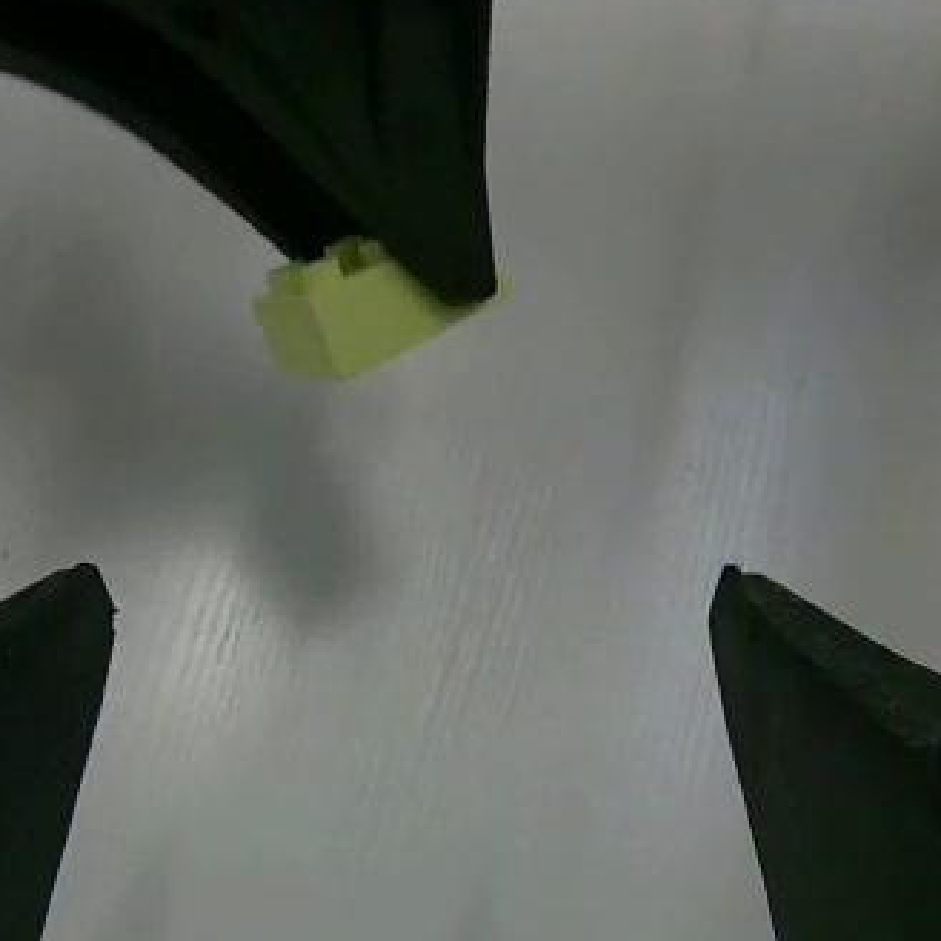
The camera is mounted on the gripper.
Where does the yellow-green lego sit, left or right, with respect to the gripper?
=> left
Determine if the end effector, advanced 50 mm along its pointing direction, would still be short of the yellow-green lego. Yes or no?
=> yes
